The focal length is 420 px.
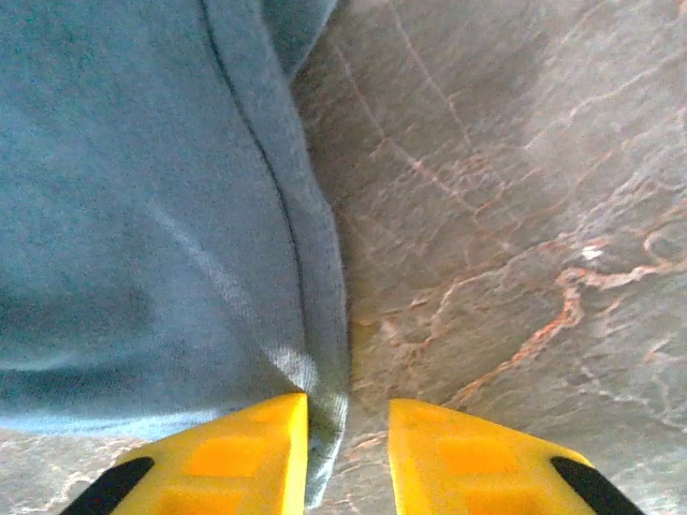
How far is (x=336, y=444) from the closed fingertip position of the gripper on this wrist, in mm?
9

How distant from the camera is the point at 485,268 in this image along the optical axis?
2.89 inches

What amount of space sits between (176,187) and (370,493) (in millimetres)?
84

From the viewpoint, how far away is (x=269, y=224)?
76mm

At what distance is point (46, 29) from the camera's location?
0.068 meters

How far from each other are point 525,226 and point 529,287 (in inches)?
0.45

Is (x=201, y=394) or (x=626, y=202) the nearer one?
(x=626, y=202)

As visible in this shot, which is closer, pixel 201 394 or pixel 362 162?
pixel 362 162

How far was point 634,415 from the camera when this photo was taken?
0.261ft

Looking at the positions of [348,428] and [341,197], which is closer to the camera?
[341,197]

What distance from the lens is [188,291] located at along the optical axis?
0.272ft

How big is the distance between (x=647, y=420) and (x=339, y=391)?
6.0 cm

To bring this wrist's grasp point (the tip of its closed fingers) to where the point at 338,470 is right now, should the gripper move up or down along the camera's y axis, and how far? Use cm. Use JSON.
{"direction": "down", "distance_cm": 1.7}

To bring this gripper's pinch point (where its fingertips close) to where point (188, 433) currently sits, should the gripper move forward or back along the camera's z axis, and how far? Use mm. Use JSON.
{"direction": "back", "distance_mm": 22}

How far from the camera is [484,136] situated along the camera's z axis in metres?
0.064

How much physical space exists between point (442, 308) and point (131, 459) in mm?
57

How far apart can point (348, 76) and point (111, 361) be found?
76 millimetres

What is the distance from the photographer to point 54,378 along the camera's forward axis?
0.093 m

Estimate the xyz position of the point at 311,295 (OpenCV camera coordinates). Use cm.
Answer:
(-0.7, 0.8, 7.9)

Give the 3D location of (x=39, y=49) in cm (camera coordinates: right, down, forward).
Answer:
(-5.1, -3.4, 6.9)

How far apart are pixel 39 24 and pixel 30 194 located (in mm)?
31

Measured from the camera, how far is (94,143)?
0.075m

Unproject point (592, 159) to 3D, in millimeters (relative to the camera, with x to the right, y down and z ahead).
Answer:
(37, -14, 63)

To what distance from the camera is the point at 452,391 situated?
3.36 inches

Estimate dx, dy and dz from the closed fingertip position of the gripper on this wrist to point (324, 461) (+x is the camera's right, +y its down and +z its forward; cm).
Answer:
(-0.6, 1.3, 0.4)
